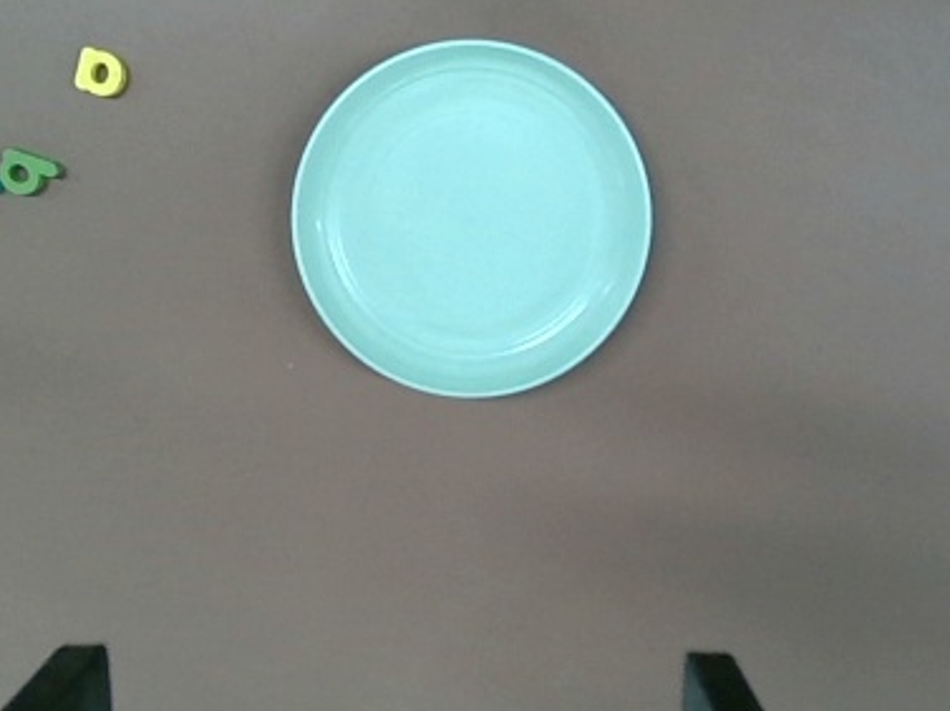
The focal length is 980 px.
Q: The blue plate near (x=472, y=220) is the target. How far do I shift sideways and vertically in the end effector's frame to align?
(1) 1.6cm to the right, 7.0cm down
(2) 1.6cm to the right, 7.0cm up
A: (2)
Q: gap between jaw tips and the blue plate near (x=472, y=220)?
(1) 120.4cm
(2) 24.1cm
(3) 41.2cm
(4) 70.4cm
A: (3)
